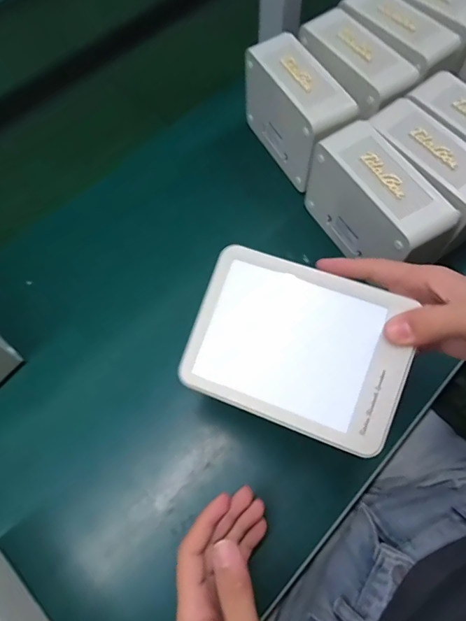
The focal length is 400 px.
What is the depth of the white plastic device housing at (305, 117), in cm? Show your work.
Opposite edges: (283, 33), (303, 192)
Real span ≈ 18.3 cm
Apparent span = √((303 - 283)² + (192 - 33)²) = 160 px
Distance from the camera = focal length · real span / apparent span = 400 · 18.3 / 160 = 45.8 cm
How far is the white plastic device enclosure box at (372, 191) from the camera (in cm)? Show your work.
Opposite edges: (316, 143), (435, 260)
Real span ≈ 16.7 cm
Apparent span = √((435 - 316)² + (260 - 143)²) = 167 px
Distance from the camera = focal length · real span / apparent span = 400 · 16.7 / 167 = 40.0 cm
